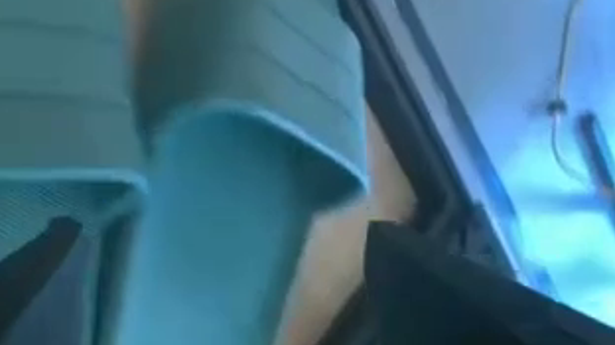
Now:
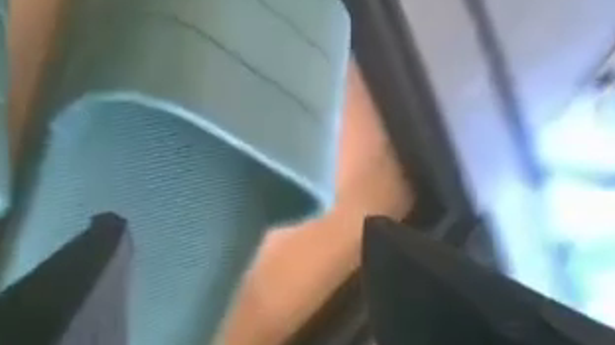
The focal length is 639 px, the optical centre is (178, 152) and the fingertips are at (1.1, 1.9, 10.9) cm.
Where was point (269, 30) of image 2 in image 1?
[307, 52]
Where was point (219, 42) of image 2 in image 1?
[275, 60]
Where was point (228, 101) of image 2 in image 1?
[290, 103]
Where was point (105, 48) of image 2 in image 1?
[194, 66]
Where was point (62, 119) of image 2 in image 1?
[164, 124]
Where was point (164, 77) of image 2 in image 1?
[244, 85]
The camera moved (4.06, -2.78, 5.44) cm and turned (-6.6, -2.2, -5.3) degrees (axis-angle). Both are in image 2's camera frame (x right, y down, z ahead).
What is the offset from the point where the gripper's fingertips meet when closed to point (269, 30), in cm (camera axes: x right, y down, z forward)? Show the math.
In image 1: (307, 52)
Lens distortion: small
Without the rotation = (307, 52) rotated by (6.6, 2.2, 5.3) degrees = (349, -12)
Disparity in x = 349 − 269 = 80 px
Pixels from centre = 349 − 178 = 171 px
Depth = (focal length × move right − pixels from centre × move ahead) / disparity = (639 × 4.06 − 171 × 5.44) / 80 = (2594.34 − 930.24) / 80 = 1664.1 / 80 = 20.8 cm
Right of the camera = (x − centre x) × depth / focal length = (269 − 178) × 20.8 / 639 = 3.0 cm
Down from the camera = (y − centre y) × depth / focal length = (30 − 152) × 20.8 / 639 = -4.0 cm
Offset = (right, down, depth) − fingertips = (3.0, -4.0, 20.8) − (1.1, 1.9, 10.9) = (1.9, -5.9, 9.9) cm
Between the fingers? no
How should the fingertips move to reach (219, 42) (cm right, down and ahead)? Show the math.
In image 1: (275, 60)
Lens distortion: small
Without the rotation = (275, 60) rotated by (6.6, 2.2, 5.3) degrees = (315, -7)
Disparity in x = 315 − 219 = 96 px
Pixels from centre = 315 − 178 = 137 px
Depth = (focal length × move right − pixels from centre × move ahead) / disparity = (639 × 4.06 − 137 × 5.44) / 96 = (2594.34 − 745.28) / 96 = 1849.06 / 96 = 19.3 cm
Right of the camera = (x − centre x) × depth / focal length = (219 − 178) × 19.3 / 639 = 1.2 cm
Down from the camera = (y − centre y) × depth / focal length = (42 − 152) × 19.3 / 639 = -3.3 cm
Offset = (right, down, depth) − fingertips = (1.2, -3.3, 19.3) − (1.1, 1.9, 10.9) = (0.1, -5.2, 8.4) cm
Between the fingers? no
